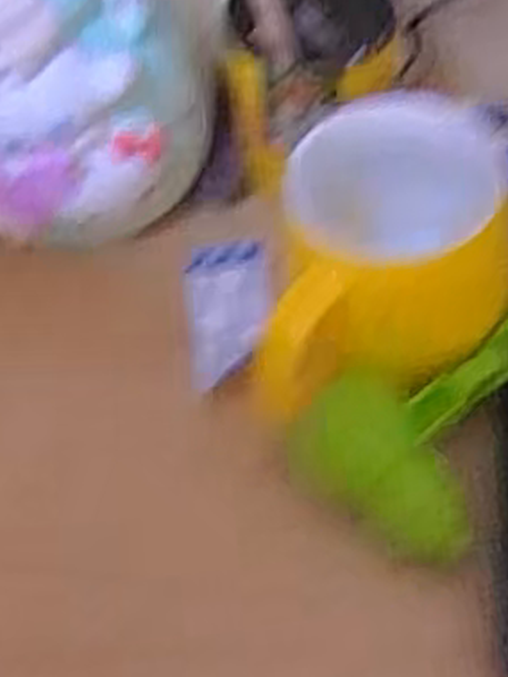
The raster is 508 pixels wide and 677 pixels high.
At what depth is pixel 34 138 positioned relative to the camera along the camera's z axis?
1.493ft

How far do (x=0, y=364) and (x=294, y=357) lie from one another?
0.15 metres

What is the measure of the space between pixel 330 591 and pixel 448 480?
0.06m

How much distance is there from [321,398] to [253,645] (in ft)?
0.30

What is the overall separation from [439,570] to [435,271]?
0.10m

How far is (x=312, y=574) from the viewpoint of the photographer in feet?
1.34

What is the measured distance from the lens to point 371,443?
412mm

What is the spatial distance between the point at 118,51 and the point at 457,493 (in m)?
0.21

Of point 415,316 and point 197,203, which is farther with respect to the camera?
point 197,203

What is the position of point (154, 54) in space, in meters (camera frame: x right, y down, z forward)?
(-0.038, -0.111, 0.462)

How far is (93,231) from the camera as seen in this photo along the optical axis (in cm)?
51.7

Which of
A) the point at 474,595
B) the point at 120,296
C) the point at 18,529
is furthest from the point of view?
the point at 120,296

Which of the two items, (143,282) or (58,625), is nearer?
(58,625)

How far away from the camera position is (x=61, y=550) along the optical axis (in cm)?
42.7

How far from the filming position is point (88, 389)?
482mm

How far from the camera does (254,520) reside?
422 millimetres

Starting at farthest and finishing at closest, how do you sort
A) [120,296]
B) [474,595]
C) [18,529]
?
[120,296]
[18,529]
[474,595]

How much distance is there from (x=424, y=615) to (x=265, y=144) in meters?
0.21

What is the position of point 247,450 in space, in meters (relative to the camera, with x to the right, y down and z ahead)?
(-0.002, 0.042, 0.433)

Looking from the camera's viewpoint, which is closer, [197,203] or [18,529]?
[18,529]

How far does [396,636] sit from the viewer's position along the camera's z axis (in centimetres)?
39.4

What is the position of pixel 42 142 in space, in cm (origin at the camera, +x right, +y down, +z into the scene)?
(-8.1, -7.5, 45.5)

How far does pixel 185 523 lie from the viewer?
0.42m
